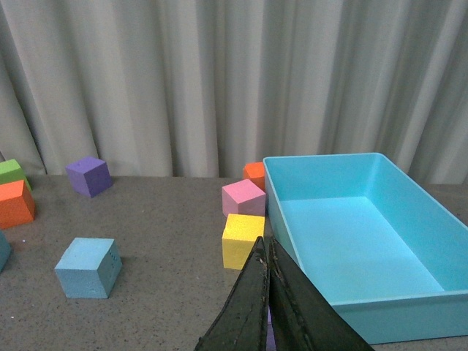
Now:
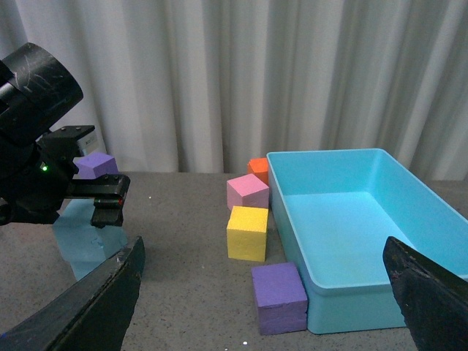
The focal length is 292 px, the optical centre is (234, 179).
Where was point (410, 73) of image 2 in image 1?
[409, 75]
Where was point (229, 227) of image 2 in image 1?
[225, 237]
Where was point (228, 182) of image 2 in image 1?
[223, 188]
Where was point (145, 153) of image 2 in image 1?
[138, 157]
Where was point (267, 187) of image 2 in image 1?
[263, 193]
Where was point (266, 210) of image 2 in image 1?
[262, 217]
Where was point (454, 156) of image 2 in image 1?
[453, 159]
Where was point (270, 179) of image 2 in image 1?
[266, 185]
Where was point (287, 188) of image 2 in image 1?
[284, 193]
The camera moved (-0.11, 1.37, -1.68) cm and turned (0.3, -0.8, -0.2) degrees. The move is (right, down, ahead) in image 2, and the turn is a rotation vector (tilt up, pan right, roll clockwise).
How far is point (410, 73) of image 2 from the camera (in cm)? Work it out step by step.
Match in image 1: (409, 75)
Lens distortion: small
Corrected for the turn = (409, 75) rotated by (-0.3, 0.8, 0.2) degrees = (415, 76)
Shift in x = 415 - 410 = 5 px, too small to triangulate
Depth ≈ 61.9 cm
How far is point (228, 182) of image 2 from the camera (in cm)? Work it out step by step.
Match in image 1: (223, 188)
Lens distortion: small
Corrected for the turn = (223, 188) rotated by (-0.3, 0.8, 0.2) degrees = (227, 189)
Shift in y = 189 - 182 = 7 px, too small to triangulate
Depth ≈ 55.8 cm
